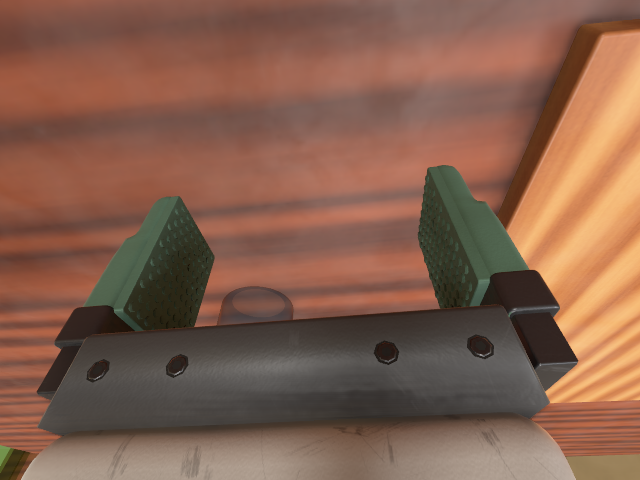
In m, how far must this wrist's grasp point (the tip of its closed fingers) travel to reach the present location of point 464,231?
0.063

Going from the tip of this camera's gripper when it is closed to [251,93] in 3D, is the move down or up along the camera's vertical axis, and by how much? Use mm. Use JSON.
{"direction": "up", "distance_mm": 63}

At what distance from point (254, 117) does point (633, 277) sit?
0.303 m

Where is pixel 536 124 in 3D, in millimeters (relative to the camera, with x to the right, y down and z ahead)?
(116, -62, 166)

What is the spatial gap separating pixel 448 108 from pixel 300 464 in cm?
16.6

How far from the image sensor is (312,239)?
0.229 meters

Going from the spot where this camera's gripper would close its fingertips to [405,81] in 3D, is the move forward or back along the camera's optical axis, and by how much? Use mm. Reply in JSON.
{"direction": "forward", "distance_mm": 19}

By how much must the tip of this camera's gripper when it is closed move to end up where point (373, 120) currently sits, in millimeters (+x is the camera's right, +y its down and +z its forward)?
(34, -54, 33)

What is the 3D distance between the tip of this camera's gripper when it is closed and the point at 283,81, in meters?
0.071

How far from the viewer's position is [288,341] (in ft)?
0.213

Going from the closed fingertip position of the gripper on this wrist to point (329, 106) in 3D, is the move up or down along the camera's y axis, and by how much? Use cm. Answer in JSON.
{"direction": "up", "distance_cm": 5.9}

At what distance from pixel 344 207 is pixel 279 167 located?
0.051 m

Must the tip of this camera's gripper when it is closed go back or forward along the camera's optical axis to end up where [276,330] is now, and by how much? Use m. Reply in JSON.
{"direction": "back", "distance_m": 0.064}

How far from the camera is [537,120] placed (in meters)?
0.164

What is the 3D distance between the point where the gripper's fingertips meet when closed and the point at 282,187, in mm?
70

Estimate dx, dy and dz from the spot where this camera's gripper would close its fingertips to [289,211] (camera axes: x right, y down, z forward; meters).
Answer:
(-0.015, -0.010, 0.078)

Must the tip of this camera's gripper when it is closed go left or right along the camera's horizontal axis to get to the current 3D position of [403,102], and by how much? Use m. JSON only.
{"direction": "right", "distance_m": 0.048}

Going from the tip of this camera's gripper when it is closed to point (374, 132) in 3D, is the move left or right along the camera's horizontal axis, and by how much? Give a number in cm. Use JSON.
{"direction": "right", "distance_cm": 3.5}

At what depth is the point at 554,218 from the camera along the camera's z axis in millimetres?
194

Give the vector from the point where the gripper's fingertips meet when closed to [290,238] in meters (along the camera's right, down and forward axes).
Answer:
(-0.016, 0.008, 0.097)
